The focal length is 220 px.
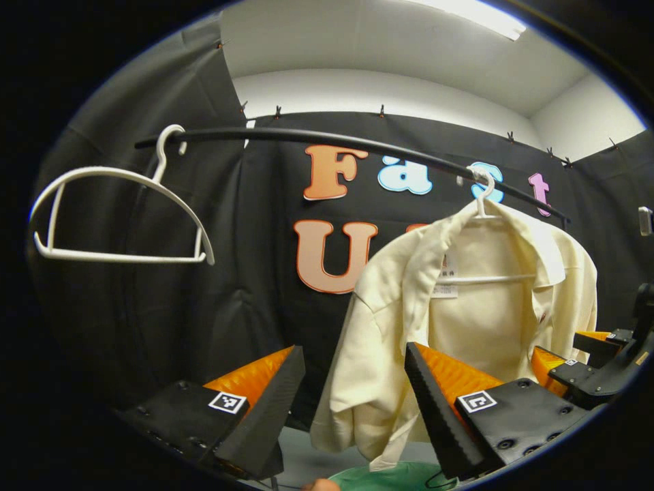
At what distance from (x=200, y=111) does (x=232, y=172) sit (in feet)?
1.27

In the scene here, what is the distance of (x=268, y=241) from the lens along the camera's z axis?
92.8 centimetres

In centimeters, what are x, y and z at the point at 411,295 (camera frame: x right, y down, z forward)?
(11.5, 7.8, 27.4)

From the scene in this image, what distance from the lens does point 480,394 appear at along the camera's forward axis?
52mm

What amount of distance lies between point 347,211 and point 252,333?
0.69m

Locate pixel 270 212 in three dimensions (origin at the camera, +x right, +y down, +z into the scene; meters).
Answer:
(-0.256, -0.166, 0.942)

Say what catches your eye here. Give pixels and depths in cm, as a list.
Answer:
- cream shirt (395, 320): 29.1 cm

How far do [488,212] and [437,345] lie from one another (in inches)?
9.53

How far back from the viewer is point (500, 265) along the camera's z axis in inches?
9.51

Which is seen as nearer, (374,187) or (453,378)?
(453,378)

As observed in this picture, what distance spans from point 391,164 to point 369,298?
75.8 cm

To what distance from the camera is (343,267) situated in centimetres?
81.4

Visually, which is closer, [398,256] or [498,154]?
[398,256]

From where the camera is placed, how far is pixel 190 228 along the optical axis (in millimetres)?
623

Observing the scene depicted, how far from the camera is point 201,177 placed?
2.188ft

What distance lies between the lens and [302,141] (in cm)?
23.2

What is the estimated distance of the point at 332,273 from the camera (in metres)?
0.82

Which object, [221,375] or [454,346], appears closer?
[454,346]
